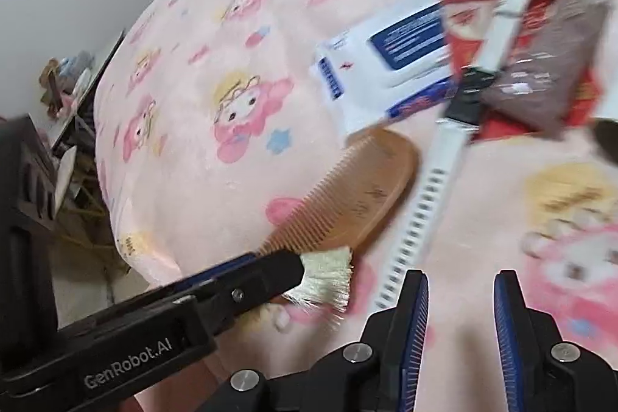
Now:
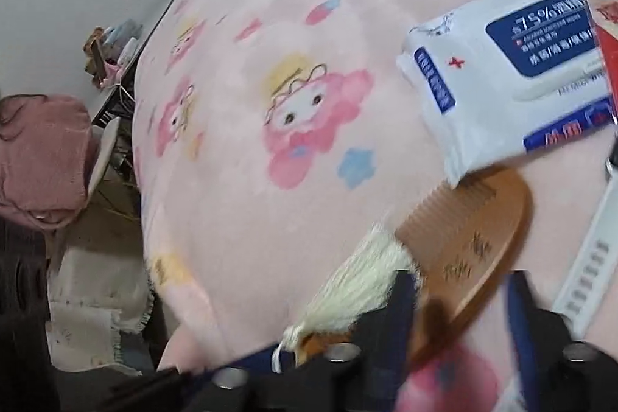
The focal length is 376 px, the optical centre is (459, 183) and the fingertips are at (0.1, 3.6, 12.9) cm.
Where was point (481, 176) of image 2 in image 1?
[361, 136]
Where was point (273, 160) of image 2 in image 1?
[220, 146]
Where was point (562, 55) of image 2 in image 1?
[421, 52]
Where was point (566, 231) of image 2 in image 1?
[423, 168]
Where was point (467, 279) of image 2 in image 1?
[367, 216]
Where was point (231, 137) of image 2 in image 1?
[188, 135]
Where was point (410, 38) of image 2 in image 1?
[317, 51]
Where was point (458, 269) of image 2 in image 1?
[360, 209]
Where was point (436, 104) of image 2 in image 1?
[331, 95]
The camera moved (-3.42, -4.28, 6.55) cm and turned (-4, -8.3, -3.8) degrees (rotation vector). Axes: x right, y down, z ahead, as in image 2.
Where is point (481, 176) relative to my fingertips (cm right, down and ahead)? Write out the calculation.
Match in image 1: (361, 136)
Lens distortion: small
Corrected for the turn = (361, 136) rotated by (4, 8.3, 3.8) degrees = (421, 106)
Disparity in y = 106 - 176 = -70 px
Pixels from centre = 106 - 183 = -77 px
Depth = (focal length * move down - pixels from centre * move ahead) / disparity = (376 * (-4.28) - (-77) * 6.55) / (-70) = (-1609.28 - (-504.35)) / (-70) = -1104.93 / (-70) = 15.8 cm
Right of the camera = (x - centre x) * depth / focal length = (481 - 459) * 15.8 / 376 = 0.9 cm
Down from the camera = (y - centre y) * depth / focal length = (176 - 183) * 15.8 / 376 = -0.3 cm
From the fingertips = (right, down, depth) - fingertips = (0.9, -0.3, 15.8) - (0.1, 3.6, 12.9) = (0.8, -3.9, 2.9) cm
Would closing now pinch that exact spot? no
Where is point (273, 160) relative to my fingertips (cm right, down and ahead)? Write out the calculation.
Match in image 1: (220, 146)
Lens distortion: too large to triangulate
Depth ≈ 19.8 cm
Right of the camera ≈ -10.7 cm
Down from the camera ≈ -1.3 cm
From the fingertips = (right, down, depth) - fingertips = (-10.7, -1.3, 19.8) - (0.1, 3.6, 12.9) = (-10.8, -4.9, 6.9) cm
Would closing now pinch that exact spot? no
